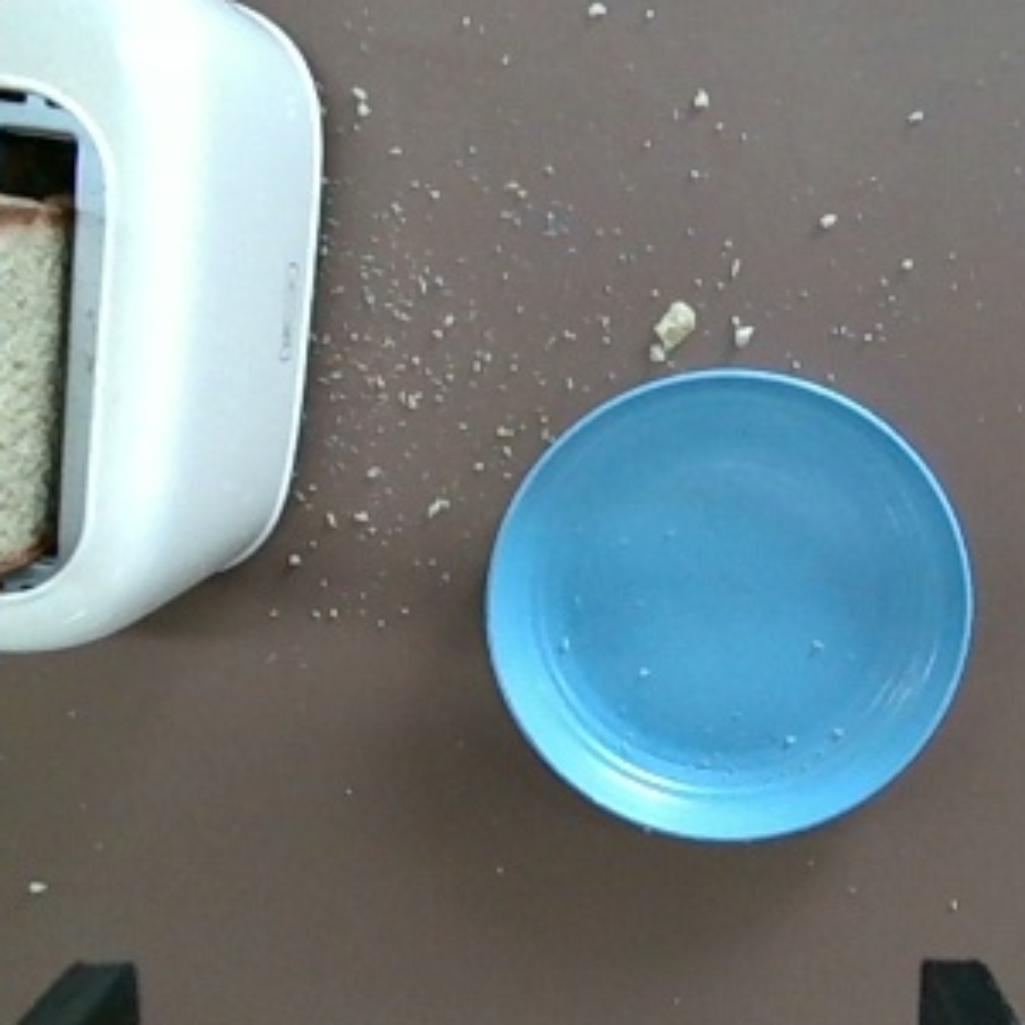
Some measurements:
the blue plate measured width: 20 cm
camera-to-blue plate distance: 56 cm
